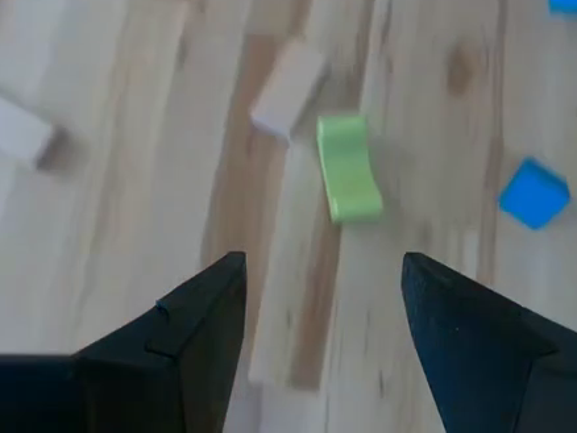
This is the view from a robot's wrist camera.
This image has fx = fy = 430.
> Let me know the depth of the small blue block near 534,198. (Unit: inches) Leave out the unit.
10.5
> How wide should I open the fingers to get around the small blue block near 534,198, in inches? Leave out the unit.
1.4
